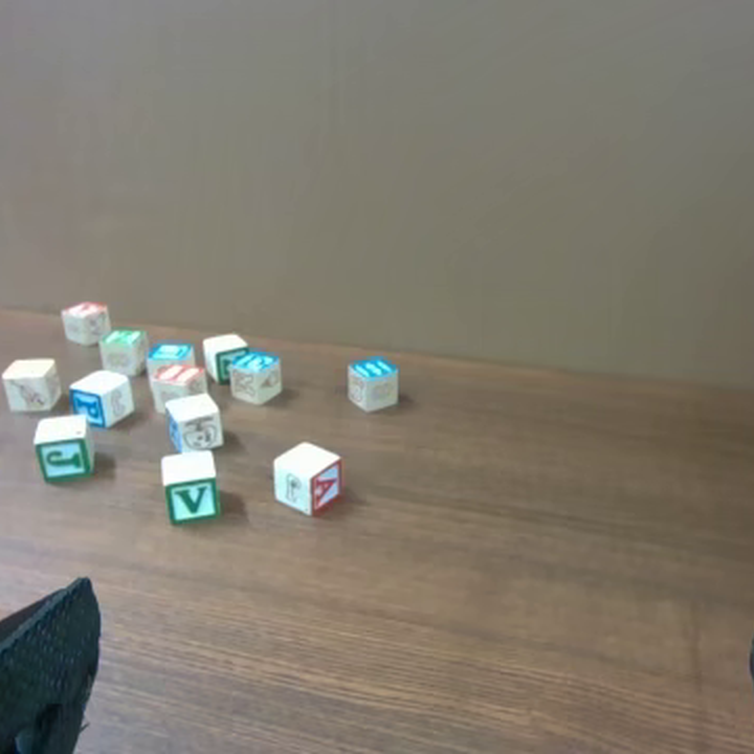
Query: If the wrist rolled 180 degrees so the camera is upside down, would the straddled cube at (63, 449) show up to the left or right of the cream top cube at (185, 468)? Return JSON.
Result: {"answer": "right"}
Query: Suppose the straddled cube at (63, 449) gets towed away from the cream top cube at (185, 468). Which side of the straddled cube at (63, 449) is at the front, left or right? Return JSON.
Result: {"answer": "left"}
